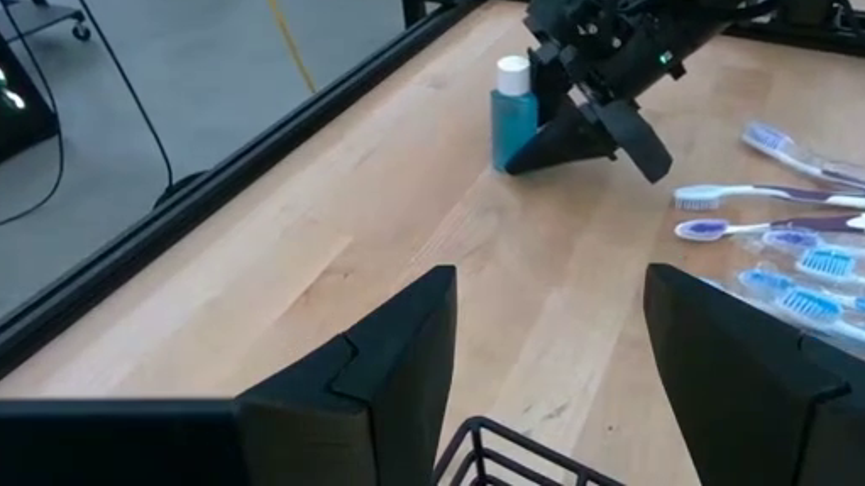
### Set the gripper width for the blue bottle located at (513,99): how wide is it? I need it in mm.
32 mm.

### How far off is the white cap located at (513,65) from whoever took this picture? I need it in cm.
37.2 cm.

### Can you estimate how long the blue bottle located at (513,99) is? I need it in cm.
7.1 cm.

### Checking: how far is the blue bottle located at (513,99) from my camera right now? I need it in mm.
374 mm.

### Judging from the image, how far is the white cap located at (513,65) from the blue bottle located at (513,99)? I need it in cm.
2.3 cm.

